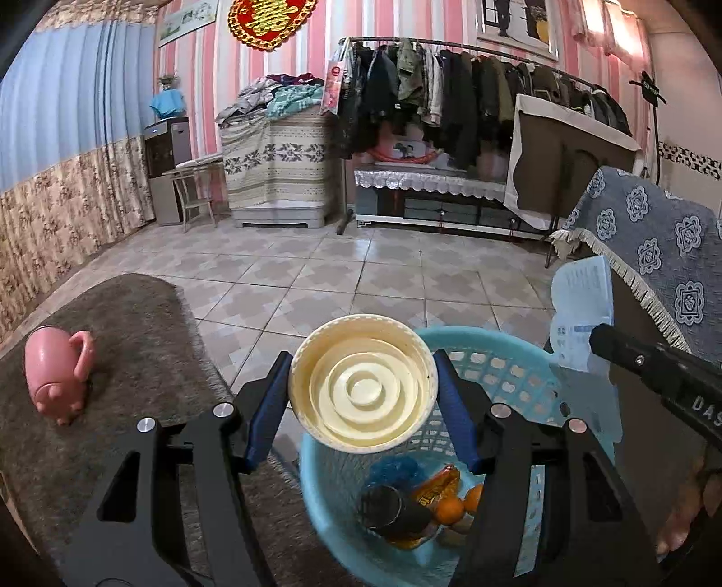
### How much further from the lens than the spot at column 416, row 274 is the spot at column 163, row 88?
about 0.9ft

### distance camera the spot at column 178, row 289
about 1.3ft

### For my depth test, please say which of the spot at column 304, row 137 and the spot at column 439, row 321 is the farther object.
the spot at column 304, row 137

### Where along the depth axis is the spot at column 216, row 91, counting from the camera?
about 5.9ft

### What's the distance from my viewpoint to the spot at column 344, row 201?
about 6.6ft

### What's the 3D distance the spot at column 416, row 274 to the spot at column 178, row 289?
about 3.7ft

